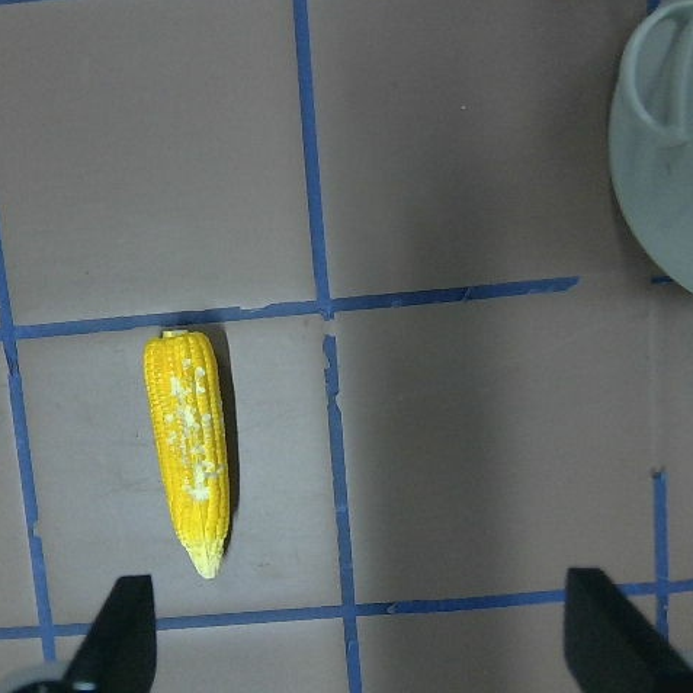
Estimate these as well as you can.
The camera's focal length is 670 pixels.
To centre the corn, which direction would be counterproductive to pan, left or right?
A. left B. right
B
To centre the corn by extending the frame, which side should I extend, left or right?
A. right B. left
B
